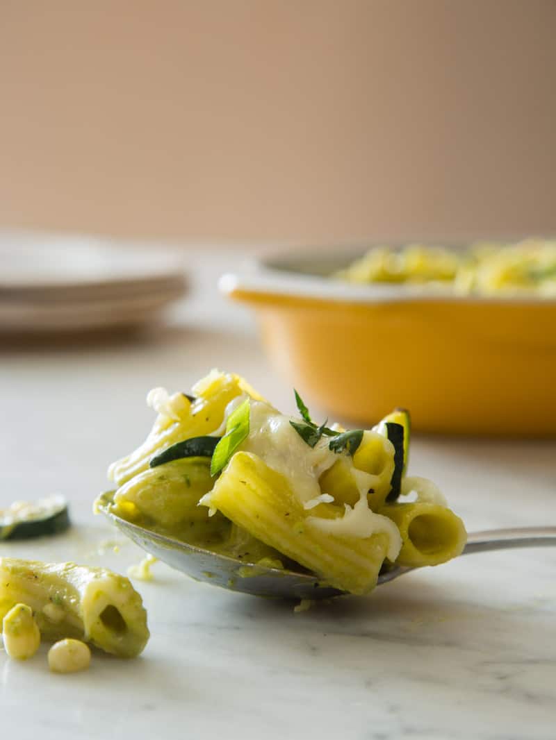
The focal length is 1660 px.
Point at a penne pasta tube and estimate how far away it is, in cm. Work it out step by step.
Pixel: (292, 525)
Edges: (222, 475), (376, 578)
Span in the image = √((376 − 222)² + (578 − 475)²) = 185 px
True span ≈ 4.5 cm
Depth = focal length × true span / span in the image = 1660 × 4.5 / 185 = 40.4 cm
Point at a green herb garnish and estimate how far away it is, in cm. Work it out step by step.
Pixel: (231, 436)
Edges: (213, 475), (248, 399)
Span in the image = √((248 − 213)² + (475 − 399)²) = 84 px
True span ≈ 2.1 cm
Depth = focal length × true span / span in the image = 1660 × 2.1 / 84 = 41.5 cm
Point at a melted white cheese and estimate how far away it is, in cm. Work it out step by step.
Pixel: (308, 473)
Edges: (233, 400), (397, 551)
Span in the image = √((397 − 233)² + (551 − 400)²) = 223 px
True span ≈ 5.6 cm
Depth = focal length × true span / span in the image = 1660 × 5.6 / 223 = 41.7 cm
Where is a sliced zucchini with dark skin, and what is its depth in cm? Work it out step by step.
Pixel: (397, 458)
Edges: (395, 500), (396, 423)
Span in the image = √((396 − 395)² + (500 − 423)²) = 77 px
True span ≈ 2.0 cm
Depth = focal length × true span / span in the image = 1660 × 2.0 / 77 = 43.1 cm
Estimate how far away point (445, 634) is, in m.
0.412
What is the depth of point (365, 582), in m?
0.408
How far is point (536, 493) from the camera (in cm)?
54.6
